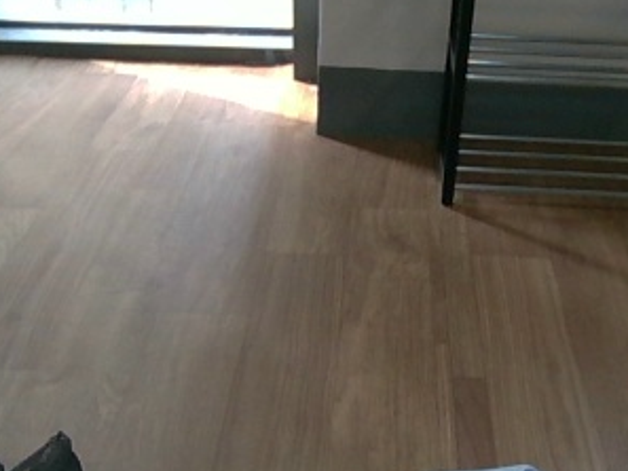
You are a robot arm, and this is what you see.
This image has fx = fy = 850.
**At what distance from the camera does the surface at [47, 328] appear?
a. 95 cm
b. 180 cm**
a. 95 cm

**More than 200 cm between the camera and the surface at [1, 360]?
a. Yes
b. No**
b. No

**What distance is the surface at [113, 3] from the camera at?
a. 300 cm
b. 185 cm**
b. 185 cm

